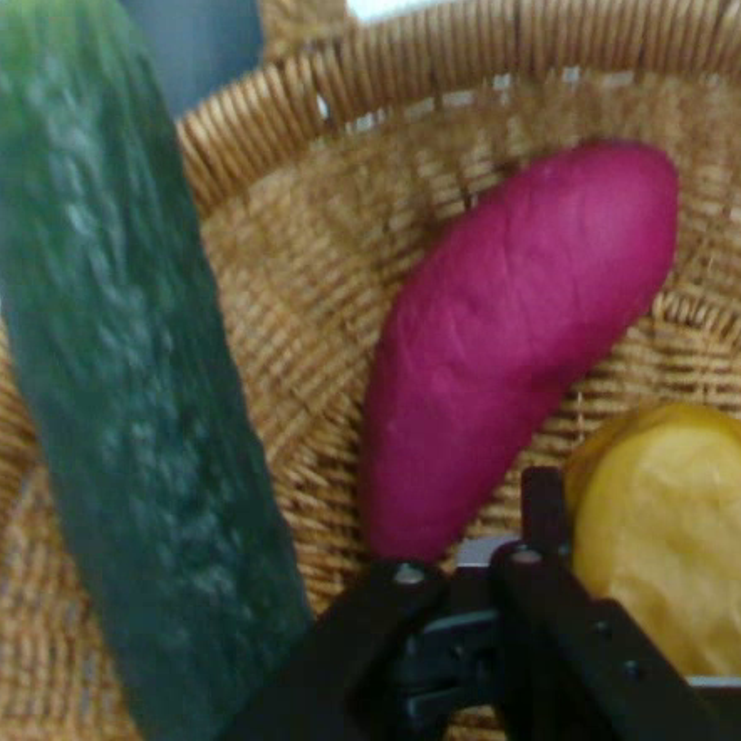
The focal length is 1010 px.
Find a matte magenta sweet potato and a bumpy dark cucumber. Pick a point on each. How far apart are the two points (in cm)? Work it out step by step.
Matte magenta sweet potato: pixel (513, 341), depth ≈ 22.0 cm
Bumpy dark cucumber: pixel (121, 373), depth ≈ 17.9 cm
Offset across the image ≈ 6.9 cm
Depth offset = 22.0 − 17.9 = 4.1 cm
Straight-line distance = √(offset across the image² + depth offset²) = √(6.9² + 4.1²) = 8.0 cm
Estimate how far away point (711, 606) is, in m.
0.14
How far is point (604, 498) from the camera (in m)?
0.15
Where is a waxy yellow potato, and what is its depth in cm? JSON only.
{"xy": [698, 542], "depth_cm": 14.9}
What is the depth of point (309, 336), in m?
0.26
